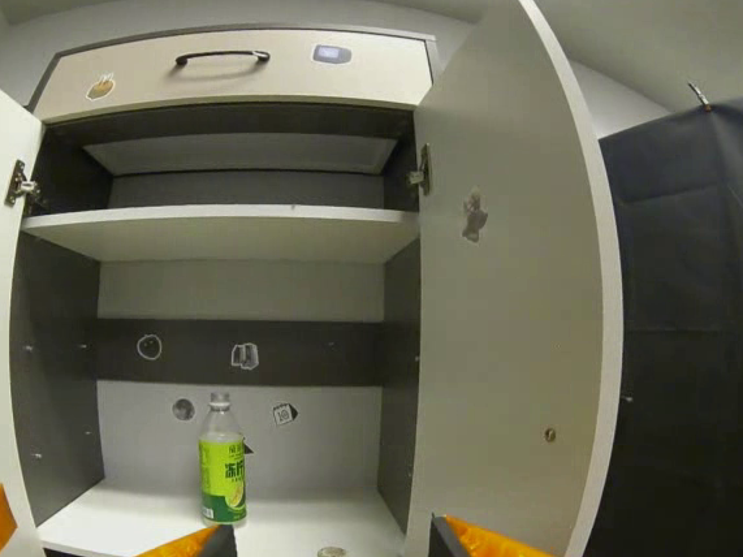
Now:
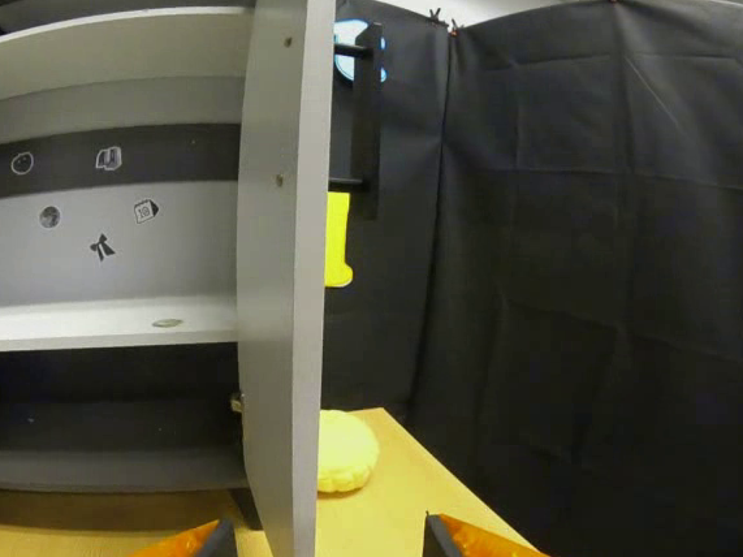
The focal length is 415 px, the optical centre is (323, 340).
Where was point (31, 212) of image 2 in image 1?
[163, 402]
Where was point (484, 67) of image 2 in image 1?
hidden
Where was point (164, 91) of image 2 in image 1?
[300, 281]
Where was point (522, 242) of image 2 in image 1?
[633, 403]
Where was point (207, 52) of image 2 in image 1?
[345, 243]
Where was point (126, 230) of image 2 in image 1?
[266, 433]
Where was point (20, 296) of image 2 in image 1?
[156, 485]
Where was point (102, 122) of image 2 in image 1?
[234, 311]
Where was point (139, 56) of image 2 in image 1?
[277, 249]
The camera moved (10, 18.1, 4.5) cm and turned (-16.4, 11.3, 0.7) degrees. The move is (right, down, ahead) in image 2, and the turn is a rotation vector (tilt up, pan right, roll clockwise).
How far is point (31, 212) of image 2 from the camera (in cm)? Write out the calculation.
Match in image 1: (163, 402)
Lens distortion: too large to triangulate
Estimated depth ≈ 52.6 cm
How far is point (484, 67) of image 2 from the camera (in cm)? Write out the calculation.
Match in image 1: hidden, so can't triangulate
Estimated depth ≈ 90.0 cm
